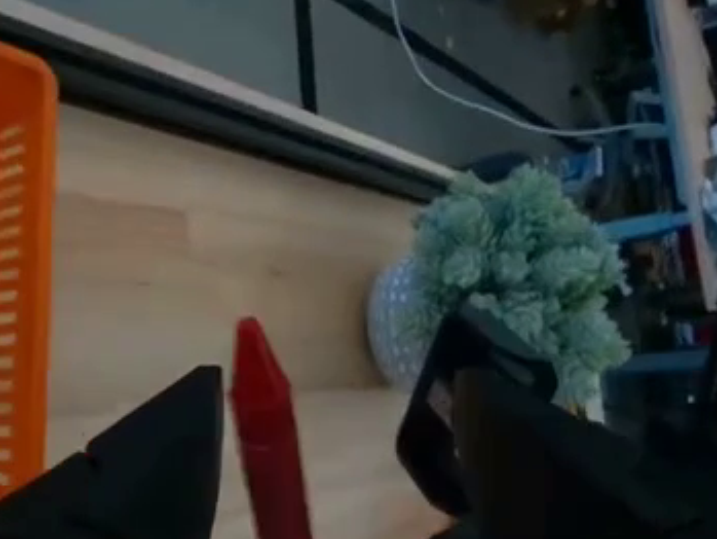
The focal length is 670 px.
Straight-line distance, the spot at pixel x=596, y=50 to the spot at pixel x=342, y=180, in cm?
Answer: 420.7 cm.
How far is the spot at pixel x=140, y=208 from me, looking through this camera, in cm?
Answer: 30.1 cm.
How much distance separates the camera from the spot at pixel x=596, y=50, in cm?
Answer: 419.4 cm.
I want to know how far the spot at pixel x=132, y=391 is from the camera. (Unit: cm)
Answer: 28.1 cm.
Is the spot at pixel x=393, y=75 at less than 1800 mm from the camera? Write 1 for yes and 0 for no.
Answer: 0
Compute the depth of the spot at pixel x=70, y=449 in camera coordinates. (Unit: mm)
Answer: 253 mm.
